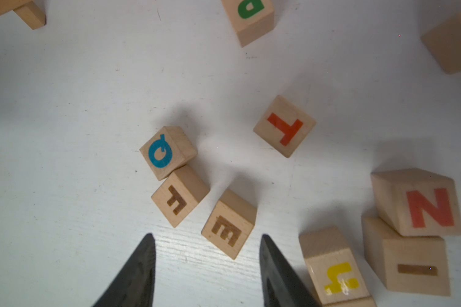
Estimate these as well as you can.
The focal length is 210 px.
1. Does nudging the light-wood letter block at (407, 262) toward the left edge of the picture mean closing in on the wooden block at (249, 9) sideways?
Yes.
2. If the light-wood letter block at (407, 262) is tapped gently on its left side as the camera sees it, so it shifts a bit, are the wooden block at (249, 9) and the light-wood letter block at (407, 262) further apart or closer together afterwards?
Further apart.
